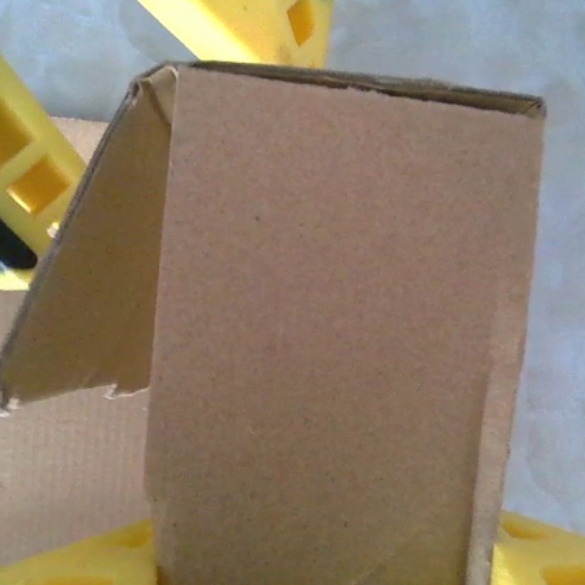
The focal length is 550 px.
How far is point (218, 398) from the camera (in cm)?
6.8
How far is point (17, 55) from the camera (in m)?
0.22
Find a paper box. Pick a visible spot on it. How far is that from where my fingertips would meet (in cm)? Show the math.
Where the fingertips would meet: at (319, 537), depth ≈ 9.3 cm
Paper box: at (330, 338), depth ≈ 6.9 cm
Forward = object depth - fingertip depth = 6.9 - 9.3 = -2.4 cm
Right of the fingertips ≈ 0.1 cm
Down from the fingertips ≈ -3.4 cm
Total distance = sqrt(forward^2 + right^2 + down^2) = sqrt((-2.4)^2 + 0.1^2 + (-3.4)^2) = 4.2 cm
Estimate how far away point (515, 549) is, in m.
0.07
